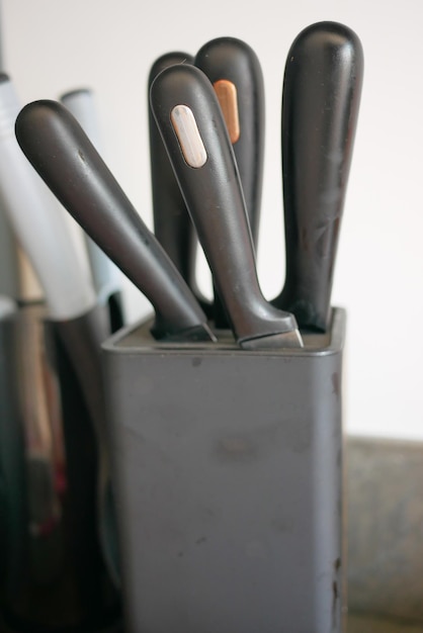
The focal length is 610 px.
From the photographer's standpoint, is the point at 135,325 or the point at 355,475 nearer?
the point at 135,325

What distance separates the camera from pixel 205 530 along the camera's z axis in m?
0.28

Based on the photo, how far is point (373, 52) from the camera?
38 cm

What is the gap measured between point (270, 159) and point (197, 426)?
220 millimetres

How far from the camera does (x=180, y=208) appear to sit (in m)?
0.30

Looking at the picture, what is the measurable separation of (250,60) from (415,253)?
0.20m

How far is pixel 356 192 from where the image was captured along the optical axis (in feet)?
1.32

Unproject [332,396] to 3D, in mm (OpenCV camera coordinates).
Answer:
(52, 34, 259)

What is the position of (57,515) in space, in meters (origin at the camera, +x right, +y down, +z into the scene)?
(-0.10, 0.13, 0.40)

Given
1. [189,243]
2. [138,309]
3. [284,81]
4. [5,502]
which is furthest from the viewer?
[138,309]

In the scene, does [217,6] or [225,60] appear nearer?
[225,60]

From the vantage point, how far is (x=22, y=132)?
22 centimetres

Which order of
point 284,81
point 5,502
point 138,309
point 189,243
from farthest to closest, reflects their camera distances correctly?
1. point 138,309
2. point 5,502
3. point 189,243
4. point 284,81

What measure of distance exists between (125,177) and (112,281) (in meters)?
0.09

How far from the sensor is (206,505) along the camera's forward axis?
0.91ft

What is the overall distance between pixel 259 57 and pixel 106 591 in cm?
37

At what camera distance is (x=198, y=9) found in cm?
41

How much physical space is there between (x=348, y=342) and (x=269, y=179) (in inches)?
5.0

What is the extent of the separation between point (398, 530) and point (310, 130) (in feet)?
0.99

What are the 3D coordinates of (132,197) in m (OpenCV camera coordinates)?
(-0.06, -0.09, 0.45)

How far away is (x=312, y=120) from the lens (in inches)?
9.6

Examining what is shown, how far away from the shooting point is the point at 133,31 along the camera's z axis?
43 cm

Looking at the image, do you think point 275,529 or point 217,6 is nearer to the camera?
point 275,529
